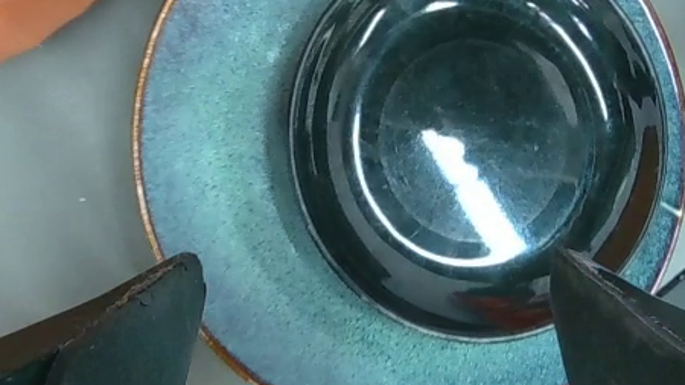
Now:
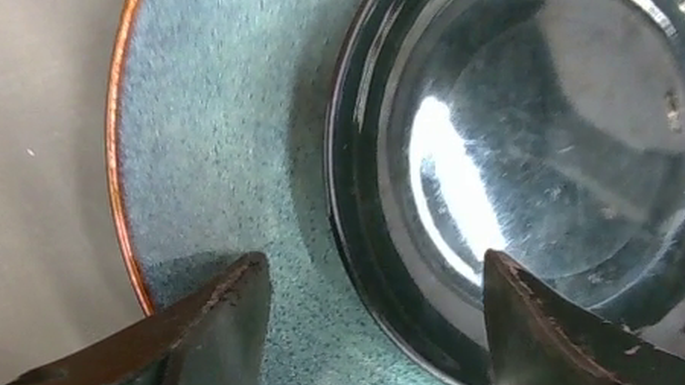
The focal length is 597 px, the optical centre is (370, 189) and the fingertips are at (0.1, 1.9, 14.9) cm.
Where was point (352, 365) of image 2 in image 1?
[337, 328]
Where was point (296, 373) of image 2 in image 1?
[293, 337]
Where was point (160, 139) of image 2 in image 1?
[171, 174]
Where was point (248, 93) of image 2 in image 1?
[231, 134]
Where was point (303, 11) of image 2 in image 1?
[264, 70]
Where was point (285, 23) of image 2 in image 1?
[251, 81]
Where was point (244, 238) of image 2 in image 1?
[241, 240]
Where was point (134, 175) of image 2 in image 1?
[156, 202]
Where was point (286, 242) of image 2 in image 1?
[274, 240]
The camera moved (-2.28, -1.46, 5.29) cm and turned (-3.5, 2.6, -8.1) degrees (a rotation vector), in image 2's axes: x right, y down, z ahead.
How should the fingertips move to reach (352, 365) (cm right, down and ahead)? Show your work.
Match in image 1: (337, 328)
Lens distortion: small
Corrected for the turn = (337, 328) rotated by (3.5, -2.6, 8.1) degrees = (294, 283)
Disparity in y = 283 - 365 = -82 px
Pixels from centre = 283 - 189 = 94 px
Depth = (focal length * move down - pixels from centre * move ahead) / disparity = (597 * (-1.46) - 94 * 5.29) / (-82) = (-871.62 - 497.26) / (-82) = -1368.88 / (-82) = 16.7 cm
Right of the camera = (x - centre x) * depth / focal length = (352 - 370) * 16.7 / 597 = -0.5 cm
Down from the camera = (y - centre y) * depth / focal length = (365 - 189) * 16.7 / 597 = 4.9 cm
From the fingertips = (right, down, depth) - fingertips = (-0.5, 4.9, 16.7) - (0.1, 1.9, 14.9) = (-0.6, 3.0, 1.8) cm
Would the fingertips close on that exact spot? no
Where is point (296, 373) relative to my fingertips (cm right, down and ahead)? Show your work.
Match in image 1: (293, 337)
Lens distortion: small
Corrected for the turn = (293, 337) rotated by (3.5, -2.6, 8.1) degrees = (249, 286)
Disparity in y = 286 - 373 = -87 px
Pixels from centre = 286 - 189 = 97 px
Depth = (focal length * move down - pixels from centre * move ahead) / disparity = (597 * (-1.46) - 97 * 5.29) / (-87) = (-871.62 - 513.13) / (-87) = -1384.75 / (-87) = 15.9 cm
Right of the camera = (x - centre x) * depth / focal length = (296 - 370) * 15.9 / 597 = -2.0 cm
Down from the camera = (y - centre y) * depth / focal length = (373 - 189) * 15.9 / 597 = 4.9 cm
From the fingertips = (right, down, depth) - fingertips = (-2.0, 4.9, 15.9) - (0.1, 1.9, 14.9) = (-2.1, 3.0, 1.0) cm
Would the fingertips close on that exact spot? no
